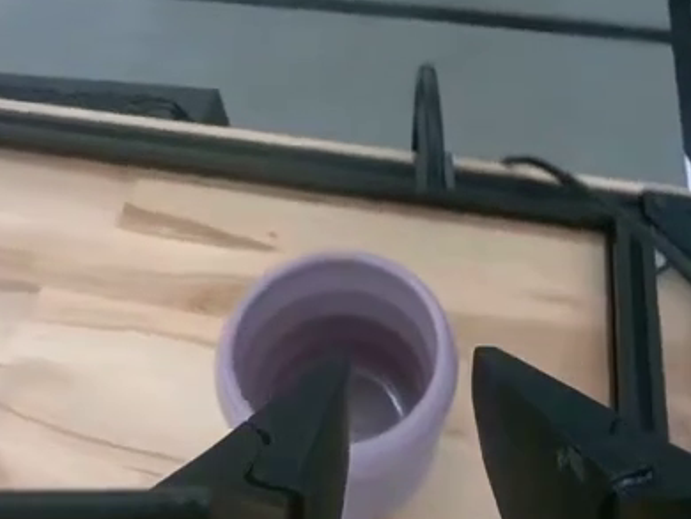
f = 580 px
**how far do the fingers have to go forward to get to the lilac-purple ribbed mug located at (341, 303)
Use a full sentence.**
To be level with the lilac-purple ribbed mug located at (341, 303), the gripper must still advance 11.5 centimetres.

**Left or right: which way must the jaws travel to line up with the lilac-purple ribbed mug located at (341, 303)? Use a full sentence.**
For alignment with the lilac-purple ribbed mug located at (341, 303), the direction of travel is left.

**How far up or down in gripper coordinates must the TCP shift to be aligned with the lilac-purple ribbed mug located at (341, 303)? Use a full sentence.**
The TCP, moving up or down in the gripper's frame to center on the lilac-purple ribbed mug located at (341, 303), needs to go 3.8 centimetres down.

